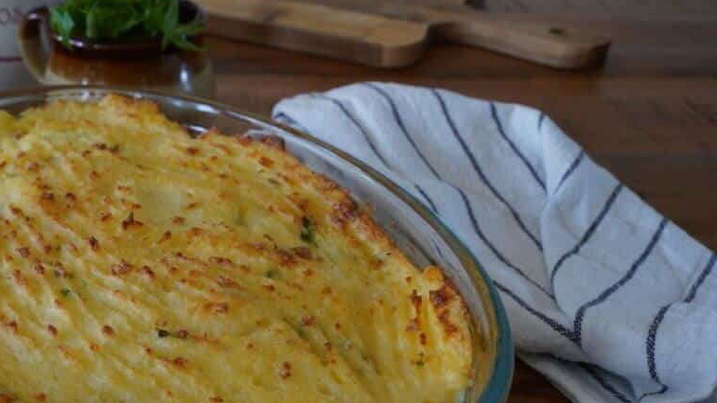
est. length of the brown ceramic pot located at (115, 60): 3.9 in
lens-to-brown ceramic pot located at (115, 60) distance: 28.0 in
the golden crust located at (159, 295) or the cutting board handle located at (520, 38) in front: the golden crust
